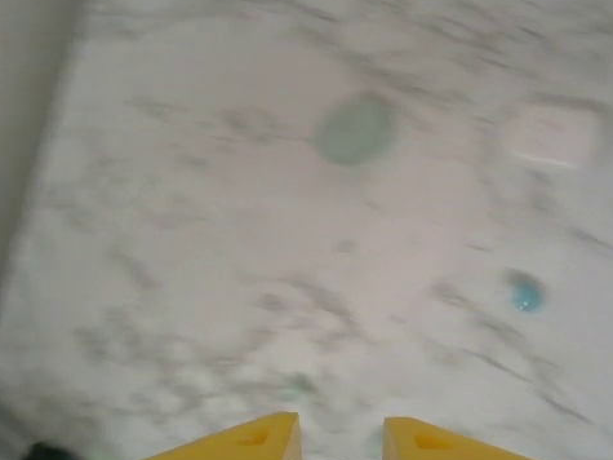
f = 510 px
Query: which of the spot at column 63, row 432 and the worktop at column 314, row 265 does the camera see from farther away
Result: That's the spot at column 63, row 432.
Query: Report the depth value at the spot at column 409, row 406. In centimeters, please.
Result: Its depth is about 35.0 cm.
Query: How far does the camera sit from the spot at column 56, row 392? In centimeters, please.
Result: About 56.7 cm.
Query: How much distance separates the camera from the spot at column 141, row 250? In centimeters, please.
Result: Somewhere near 53.3 cm.
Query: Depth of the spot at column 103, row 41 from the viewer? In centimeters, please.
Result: It's about 64.1 cm away.
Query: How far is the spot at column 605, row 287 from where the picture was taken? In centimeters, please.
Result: About 29.7 cm.
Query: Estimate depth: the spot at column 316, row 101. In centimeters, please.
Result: The camera is 44.5 cm from the spot at column 316, row 101.
